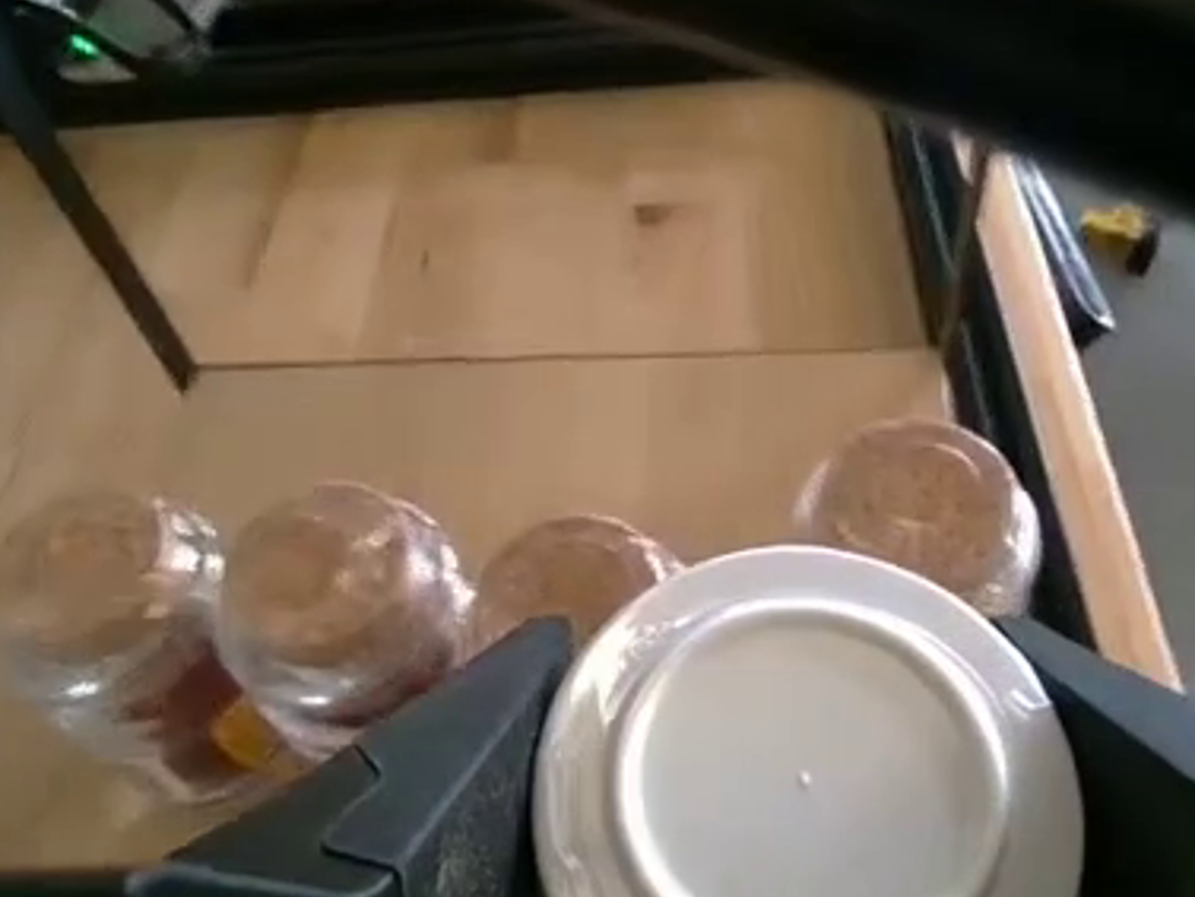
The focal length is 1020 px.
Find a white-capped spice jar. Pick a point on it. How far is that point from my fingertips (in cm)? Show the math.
Where the fingertips would meet: at (782, 650), depth ~ 10.9 cm
White-capped spice jar: at (813, 816), depth ~ 7.3 cm
Ahead = object depth - fingertip depth = 7.3 - 10.9 = -3.6 cm
Right of the fingertips ~ -0.1 cm
Down from the fingertips ~ 0.6 cm
Total distance = sqrt(ahead**2 + right**2 + down**2) = sqrt((-3.6)**2 + (-0.1)**2 + 0.6**2) = 3.7 cm
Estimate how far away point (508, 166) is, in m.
0.400
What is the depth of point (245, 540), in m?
0.166
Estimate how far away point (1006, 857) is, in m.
0.072
